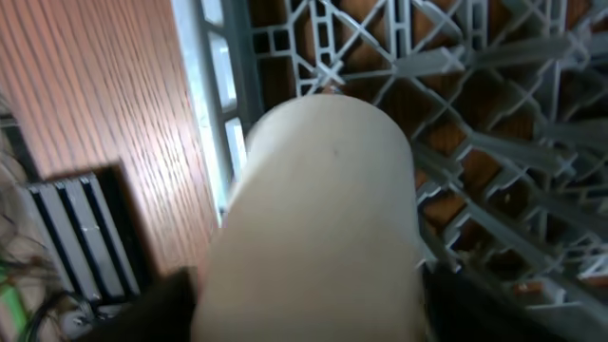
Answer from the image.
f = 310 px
Compute the norm of the vector from the grey dish rack at column 494, row 142 to the whitish cup at column 323, row 218. [inches] No need to be exact. Leave out the unit. -> 7
camera-to-spot at pixel column 346, row 20 minus camera-to-whitish cup at column 323, row 218 in inches? No need to be exact. Leave out the unit. -> 5
distance camera the grey dish rack at column 494, row 142
[inches] No need to be exact. Leave out the unit. -> 8
Does the spot at pixel column 524, row 102 appear deeper in the image than the spot at pixel column 404, row 220? -> yep
